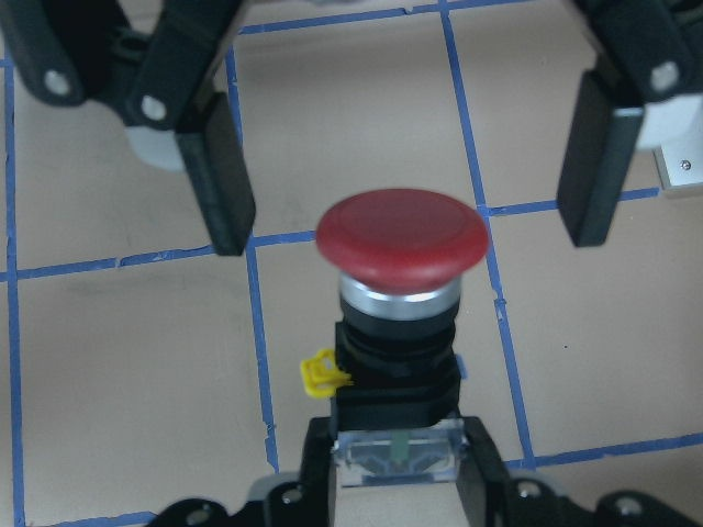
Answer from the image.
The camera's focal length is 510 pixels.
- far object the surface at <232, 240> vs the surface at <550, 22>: The surface at <550, 22>.
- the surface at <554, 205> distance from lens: 0.52 meters.
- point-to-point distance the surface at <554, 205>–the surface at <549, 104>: 0.11 meters.
